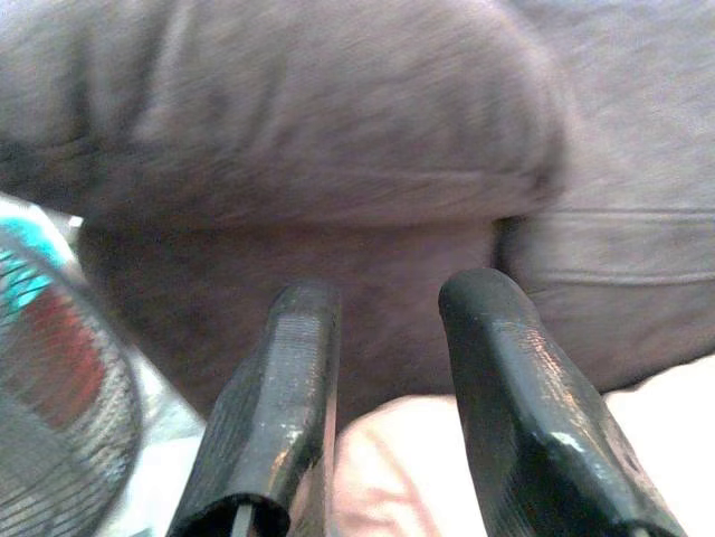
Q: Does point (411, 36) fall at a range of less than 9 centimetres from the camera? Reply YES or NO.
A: NO.
